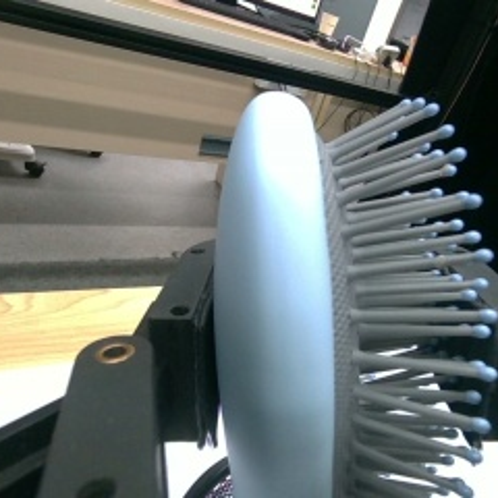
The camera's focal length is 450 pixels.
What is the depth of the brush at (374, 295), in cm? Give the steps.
Real size ~ 4.8 cm
Endpoints: (214, 295), (476, 295)
Size in the image = 476 - 214 = 262 px
Depth = focal length * real size / size in the image = 450 * 4.8 / 262 = 8.2 cm
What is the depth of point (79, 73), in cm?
113.2
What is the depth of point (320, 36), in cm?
151.9
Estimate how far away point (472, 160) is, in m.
1.38
